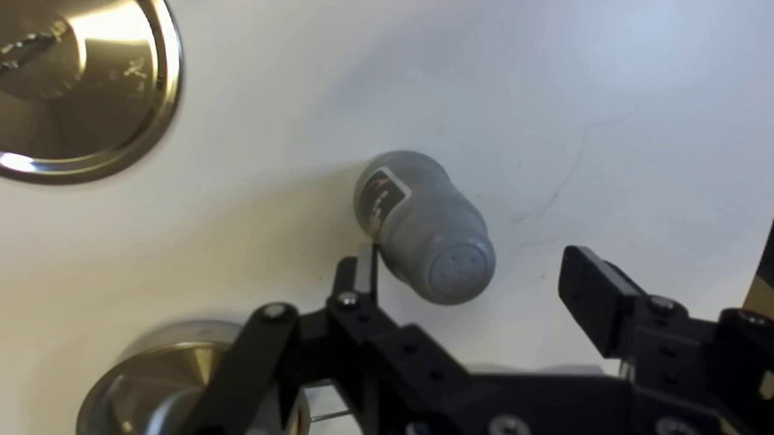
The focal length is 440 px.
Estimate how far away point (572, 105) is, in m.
0.20
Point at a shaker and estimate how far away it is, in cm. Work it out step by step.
Pixel: (418, 211)
Endpoints: (384, 262), (463, 195)
Size in the image = √((463 − 384)² + (262 − 195)²) = 104 px
Actual size ≈ 3.4 cm
Depth = focal length × actual size ÷ size in the image = 440 × 3.4 ÷ 104 = 14.4 cm
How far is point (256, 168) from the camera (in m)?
0.19
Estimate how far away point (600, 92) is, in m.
0.20
